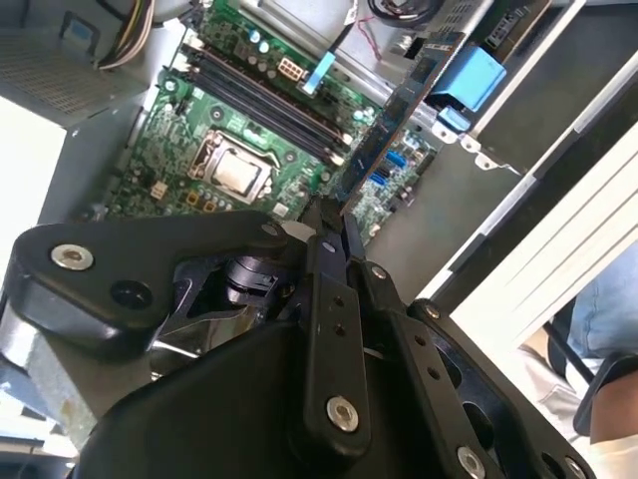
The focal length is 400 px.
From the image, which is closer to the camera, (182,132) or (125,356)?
(125,356)

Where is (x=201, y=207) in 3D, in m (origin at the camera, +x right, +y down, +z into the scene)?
(-0.114, -0.031, 0.387)

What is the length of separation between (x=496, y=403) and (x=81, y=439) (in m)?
0.08

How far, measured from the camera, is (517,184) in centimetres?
23.6

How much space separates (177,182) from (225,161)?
0.173ft

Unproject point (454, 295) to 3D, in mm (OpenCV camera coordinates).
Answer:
(92, 39, 267)

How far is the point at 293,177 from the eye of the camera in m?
0.38

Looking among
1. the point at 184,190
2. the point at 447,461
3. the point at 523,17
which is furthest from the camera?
the point at 184,190

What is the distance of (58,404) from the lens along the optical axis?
2.56 inches

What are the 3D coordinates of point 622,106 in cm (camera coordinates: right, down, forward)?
(16.5, -7.2, 21.2)

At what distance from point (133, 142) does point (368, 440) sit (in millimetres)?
366

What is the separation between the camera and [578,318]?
2.999 ft

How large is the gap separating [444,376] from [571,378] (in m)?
1.10

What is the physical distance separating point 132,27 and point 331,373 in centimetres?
33.8

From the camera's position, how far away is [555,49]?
0.28 m

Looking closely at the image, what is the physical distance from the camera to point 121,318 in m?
0.06

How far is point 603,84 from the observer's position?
0.21 meters

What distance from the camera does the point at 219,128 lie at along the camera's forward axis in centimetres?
35.3

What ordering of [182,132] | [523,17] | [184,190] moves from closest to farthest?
[523,17]
[182,132]
[184,190]

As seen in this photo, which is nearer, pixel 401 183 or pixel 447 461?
pixel 447 461

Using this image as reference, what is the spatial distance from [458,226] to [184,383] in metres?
0.28

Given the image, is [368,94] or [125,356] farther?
[368,94]

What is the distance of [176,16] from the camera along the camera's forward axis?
31.5 centimetres
